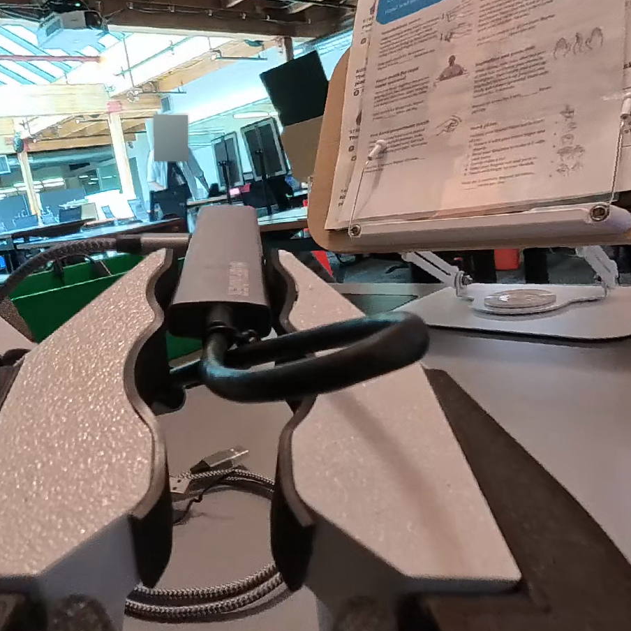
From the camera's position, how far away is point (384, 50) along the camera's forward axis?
1.882 feet

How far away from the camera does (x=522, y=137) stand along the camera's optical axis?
1.553ft

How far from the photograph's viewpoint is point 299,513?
0.235ft

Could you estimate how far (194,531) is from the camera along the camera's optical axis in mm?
274

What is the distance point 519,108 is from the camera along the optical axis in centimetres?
48.1

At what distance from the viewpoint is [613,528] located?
25.6cm

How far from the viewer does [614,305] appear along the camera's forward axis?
1.800 feet

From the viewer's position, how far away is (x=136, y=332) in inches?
3.82

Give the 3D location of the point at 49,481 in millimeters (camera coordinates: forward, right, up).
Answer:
(69, -35, -22)

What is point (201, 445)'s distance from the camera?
14.47 inches
